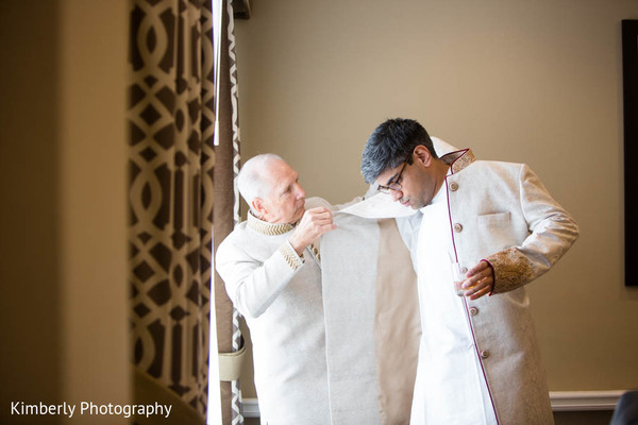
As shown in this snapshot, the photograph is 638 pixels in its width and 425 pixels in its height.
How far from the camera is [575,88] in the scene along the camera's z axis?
2.82m

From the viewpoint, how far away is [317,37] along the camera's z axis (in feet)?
9.16

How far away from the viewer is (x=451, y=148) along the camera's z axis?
1.83m

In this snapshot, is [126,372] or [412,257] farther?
[412,257]

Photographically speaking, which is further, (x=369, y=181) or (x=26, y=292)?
(x=369, y=181)

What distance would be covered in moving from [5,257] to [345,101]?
2.19 metres

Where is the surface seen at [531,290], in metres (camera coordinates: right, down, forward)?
(1.16, 0.43, 2.78)

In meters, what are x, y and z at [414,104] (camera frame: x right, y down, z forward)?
(0.52, -0.59, 2.80)

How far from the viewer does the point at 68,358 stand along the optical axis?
32.4 inches

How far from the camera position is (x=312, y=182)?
110 inches

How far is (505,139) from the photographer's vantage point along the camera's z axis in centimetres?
281

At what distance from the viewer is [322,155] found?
109 inches

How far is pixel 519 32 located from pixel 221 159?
1.80 m

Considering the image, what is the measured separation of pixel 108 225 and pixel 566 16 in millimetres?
2844

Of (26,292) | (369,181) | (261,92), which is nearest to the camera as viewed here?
(26,292)

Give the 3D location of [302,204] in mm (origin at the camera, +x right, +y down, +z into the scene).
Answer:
(-62, -30, 1904)

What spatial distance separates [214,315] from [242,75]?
131 centimetres

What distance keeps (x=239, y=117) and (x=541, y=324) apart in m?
2.00

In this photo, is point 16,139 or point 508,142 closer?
point 16,139

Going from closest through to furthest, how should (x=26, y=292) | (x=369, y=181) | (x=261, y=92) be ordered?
(x=26, y=292)
(x=369, y=181)
(x=261, y=92)

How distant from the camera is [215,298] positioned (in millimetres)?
2238

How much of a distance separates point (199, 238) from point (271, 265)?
28.5 inches

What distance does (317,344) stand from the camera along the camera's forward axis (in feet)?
5.96
